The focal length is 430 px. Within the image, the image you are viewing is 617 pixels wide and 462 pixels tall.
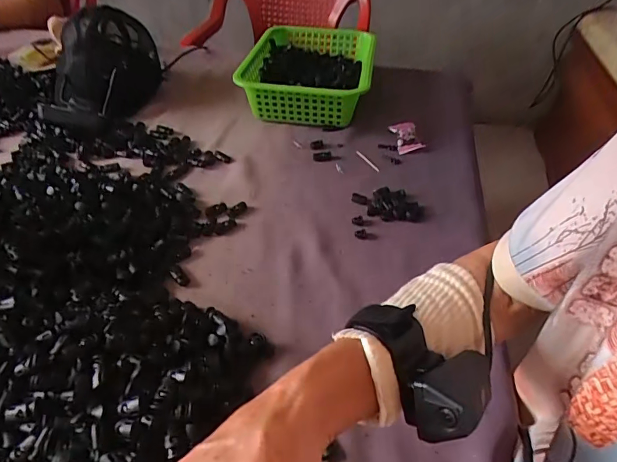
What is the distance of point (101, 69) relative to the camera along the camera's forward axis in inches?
31.27

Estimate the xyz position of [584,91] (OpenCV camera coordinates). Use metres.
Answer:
(0.930, -0.469, 1.435)

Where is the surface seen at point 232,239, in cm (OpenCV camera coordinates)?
(-9.2, 1.1, 52.0)

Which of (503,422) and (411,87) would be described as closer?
(503,422)

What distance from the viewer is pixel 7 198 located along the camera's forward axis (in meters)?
0.46

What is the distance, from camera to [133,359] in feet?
1.16

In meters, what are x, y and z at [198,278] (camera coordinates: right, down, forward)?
(-0.122, 0.053, 0.473)

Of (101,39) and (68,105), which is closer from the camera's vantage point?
(68,105)

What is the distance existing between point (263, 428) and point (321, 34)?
843mm

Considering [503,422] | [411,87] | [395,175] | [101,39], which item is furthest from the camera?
[411,87]

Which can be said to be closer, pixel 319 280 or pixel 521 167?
pixel 319 280

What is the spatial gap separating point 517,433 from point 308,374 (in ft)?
0.78

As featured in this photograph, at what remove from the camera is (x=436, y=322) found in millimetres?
289

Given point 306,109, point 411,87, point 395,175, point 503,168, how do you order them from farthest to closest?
1. point 503,168
2. point 411,87
3. point 306,109
4. point 395,175

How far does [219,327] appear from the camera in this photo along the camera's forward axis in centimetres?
40.3

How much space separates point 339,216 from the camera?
556 mm

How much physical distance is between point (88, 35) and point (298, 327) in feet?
2.19

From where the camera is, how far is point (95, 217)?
0.48m

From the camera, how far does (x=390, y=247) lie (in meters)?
0.53

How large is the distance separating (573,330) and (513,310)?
4.1 cm

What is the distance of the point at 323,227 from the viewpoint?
0.54 meters

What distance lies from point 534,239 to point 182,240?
37.2 cm

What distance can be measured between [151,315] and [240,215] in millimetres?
196
